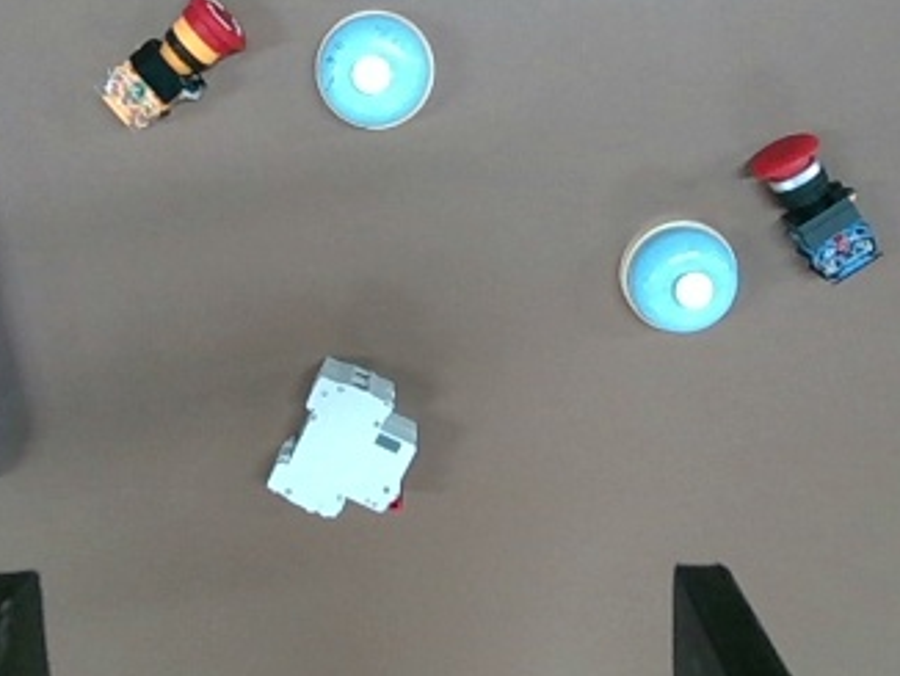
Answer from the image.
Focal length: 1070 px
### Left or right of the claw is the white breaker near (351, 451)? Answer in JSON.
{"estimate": "left"}

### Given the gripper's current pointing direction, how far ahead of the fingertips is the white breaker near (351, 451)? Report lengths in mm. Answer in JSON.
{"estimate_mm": 416}

